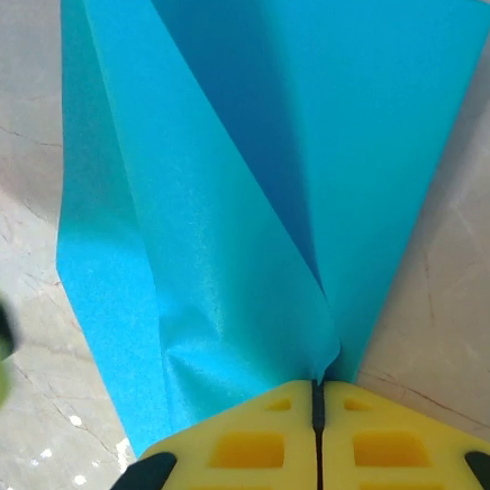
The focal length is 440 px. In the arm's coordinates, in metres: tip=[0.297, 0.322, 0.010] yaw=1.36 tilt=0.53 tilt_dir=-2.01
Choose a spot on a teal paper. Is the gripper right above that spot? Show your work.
Teal paper: at (259, 114)
Going straight down, the gripper lands at: (323, 400)
Error right in the picture ≈ -0.010 m
Error up in the picture ≈ 0.059 m
Picture right, in the arm's axes = (cos(yaw), sin(yaw)) = (cos(1.36), sin(1.36)) = (0.209, 0.978)
Picture up, in the arm's axes = (-sin(yaw), cos(yaw)) = (-0.978, 0.209)
Move = error right × picture right + error up × picture up = -0.010 × (0.209, 0.978) + 0.059 × (-0.978, 0.209) = (-0.060, 0.003) m
Target = tip + move = (0.297, 0.322) + (-0.060, 0.003) = (0.237, 0.325) m
Distance to move = √((-0.060)² + 0.003²) = 0.060 m
Lined up (within 0.02 m)? 0.060 ≥ 0.02, so no
